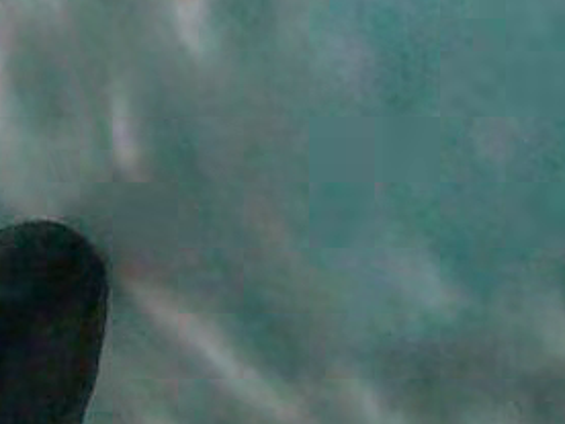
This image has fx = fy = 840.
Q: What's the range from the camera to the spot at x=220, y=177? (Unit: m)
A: Approx. 0.096 m
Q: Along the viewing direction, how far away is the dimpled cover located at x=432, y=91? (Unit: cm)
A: Approx. 9.0 cm
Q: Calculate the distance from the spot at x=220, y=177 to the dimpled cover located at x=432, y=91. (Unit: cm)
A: Approx. 2.6 cm
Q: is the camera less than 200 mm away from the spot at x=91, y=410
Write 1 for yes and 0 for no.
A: 1
